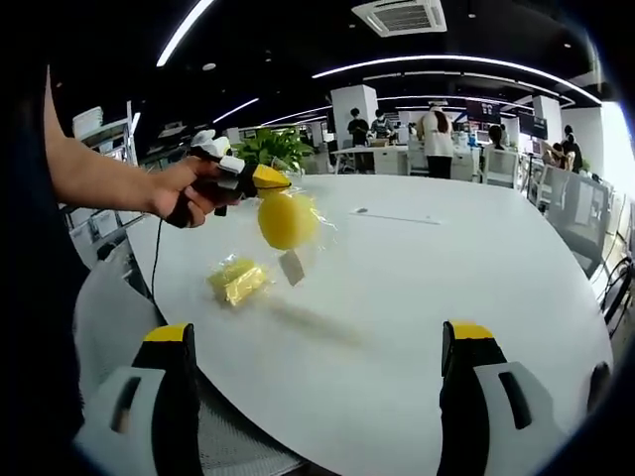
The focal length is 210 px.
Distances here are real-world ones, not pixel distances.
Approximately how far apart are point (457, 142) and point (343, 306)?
18.268 feet

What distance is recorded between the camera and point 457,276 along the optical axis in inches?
12.26

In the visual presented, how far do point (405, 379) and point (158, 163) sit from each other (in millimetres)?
6912

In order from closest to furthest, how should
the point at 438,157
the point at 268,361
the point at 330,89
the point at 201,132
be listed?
the point at 268,361
the point at 201,132
the point at 438,157
the point at 330,89

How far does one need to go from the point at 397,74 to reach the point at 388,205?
542.3cm

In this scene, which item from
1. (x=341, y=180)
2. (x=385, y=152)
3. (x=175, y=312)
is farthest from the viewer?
(x=385, y=152)

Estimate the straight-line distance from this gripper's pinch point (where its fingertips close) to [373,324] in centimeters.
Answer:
16.7

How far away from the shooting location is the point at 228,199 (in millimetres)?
286

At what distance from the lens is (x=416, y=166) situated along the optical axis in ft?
9.76

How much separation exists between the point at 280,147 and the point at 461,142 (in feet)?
16.98

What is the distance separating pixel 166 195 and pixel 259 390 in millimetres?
281

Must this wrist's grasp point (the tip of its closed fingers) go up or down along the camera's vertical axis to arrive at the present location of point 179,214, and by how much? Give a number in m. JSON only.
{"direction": "up", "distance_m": 0.083}

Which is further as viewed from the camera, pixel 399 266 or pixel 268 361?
pixel 399 266

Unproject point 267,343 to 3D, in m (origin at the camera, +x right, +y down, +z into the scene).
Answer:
(-0.072, 0.153, 0.257)

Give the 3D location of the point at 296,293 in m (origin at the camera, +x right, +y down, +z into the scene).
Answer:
(-0.040, 0.103, 0.352)

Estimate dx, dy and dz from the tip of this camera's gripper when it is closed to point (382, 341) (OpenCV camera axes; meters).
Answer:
(0.070, 0.084, 0.109)

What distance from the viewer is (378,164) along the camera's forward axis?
314.1 cm

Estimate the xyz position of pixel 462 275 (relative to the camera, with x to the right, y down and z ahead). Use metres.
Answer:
(0.261, 0.075, 0.311)

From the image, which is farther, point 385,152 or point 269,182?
point 385,152

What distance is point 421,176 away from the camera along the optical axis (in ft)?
9.72

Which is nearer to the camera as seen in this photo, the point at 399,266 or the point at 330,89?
the point at 399,266

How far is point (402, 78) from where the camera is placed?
4.35 meters

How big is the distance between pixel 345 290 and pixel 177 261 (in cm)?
50.2

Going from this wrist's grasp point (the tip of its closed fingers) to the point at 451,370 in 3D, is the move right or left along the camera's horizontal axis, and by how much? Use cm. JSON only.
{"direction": "right", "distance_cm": 4.2}

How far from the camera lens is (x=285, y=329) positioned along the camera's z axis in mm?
279

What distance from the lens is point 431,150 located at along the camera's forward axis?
2.19 m

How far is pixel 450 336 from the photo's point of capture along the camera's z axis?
3.01 inches
